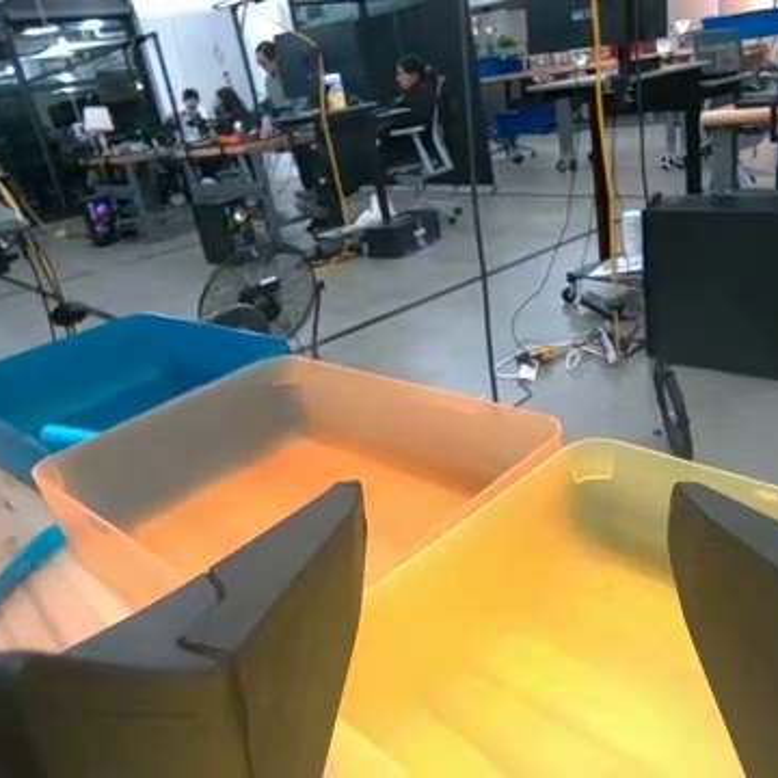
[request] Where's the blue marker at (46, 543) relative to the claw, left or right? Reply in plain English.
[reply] To grasp the blue marker at (46, 543), the jaws have to slide left.
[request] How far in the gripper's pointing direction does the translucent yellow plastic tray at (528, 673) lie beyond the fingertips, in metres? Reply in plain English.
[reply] The forward offset of the translucent yellow plastic tray at (528, 673) from the gripper's fingertips along the tool axis is 0.141 metres.
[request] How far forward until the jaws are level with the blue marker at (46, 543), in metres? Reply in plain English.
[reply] To be level with the blue marker at (46, 543), the gripper must still advance 0.281 metres.
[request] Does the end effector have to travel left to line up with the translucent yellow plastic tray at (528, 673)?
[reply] nope
